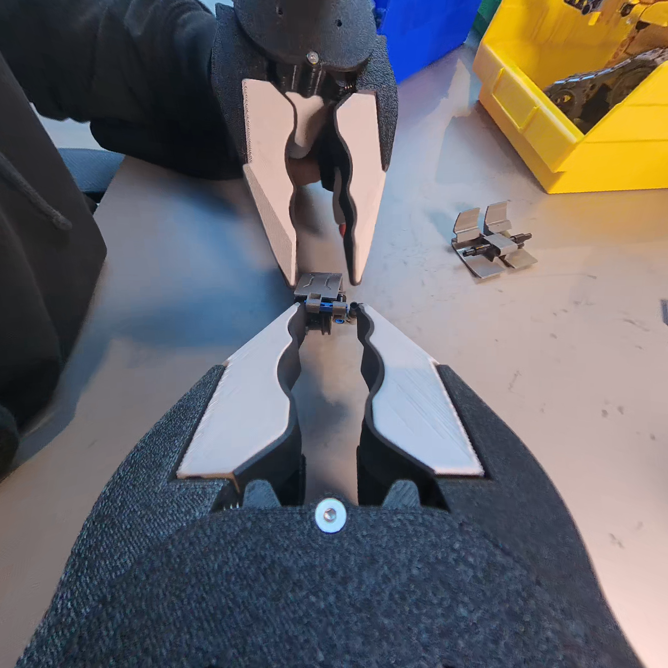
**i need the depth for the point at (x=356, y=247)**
~15.9cm.

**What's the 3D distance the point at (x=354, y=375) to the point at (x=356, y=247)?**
~7.7cm.

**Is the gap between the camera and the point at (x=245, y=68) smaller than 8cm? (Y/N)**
N.

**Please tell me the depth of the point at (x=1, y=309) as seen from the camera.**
~13.8cm.

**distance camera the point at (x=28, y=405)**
~15.2cm.

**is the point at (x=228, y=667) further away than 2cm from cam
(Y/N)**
Y.

